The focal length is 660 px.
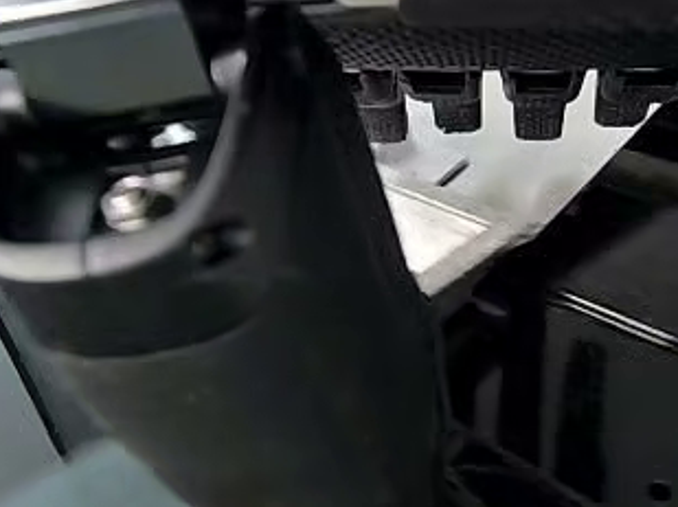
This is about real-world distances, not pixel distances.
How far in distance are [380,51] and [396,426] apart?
0.04m

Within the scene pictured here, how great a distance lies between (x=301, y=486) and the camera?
0.232 feet

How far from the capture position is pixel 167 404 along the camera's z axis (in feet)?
0.20

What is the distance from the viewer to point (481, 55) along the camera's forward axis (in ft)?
0.26

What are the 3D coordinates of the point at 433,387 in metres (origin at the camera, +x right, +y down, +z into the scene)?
(0.013, 0.018, 0.089)

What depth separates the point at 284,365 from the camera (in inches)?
2.61

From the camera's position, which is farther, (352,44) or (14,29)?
(352,44)

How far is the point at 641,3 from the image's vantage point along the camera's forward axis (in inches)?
2.10

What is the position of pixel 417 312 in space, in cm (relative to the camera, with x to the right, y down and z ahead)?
(1.0, 0.7, 8.3)

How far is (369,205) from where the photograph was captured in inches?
2.86

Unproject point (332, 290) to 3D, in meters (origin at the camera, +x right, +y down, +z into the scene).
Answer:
(-0.001, 0.004, 0.069)

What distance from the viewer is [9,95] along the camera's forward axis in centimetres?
6.2

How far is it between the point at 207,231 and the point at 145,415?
17 mm

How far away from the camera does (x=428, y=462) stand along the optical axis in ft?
0.27

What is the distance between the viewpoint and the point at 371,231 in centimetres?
7.3

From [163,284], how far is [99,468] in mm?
90

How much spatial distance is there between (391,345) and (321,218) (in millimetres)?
19

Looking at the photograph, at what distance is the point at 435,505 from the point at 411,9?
64 mm

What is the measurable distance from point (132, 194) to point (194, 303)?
0.034 ft
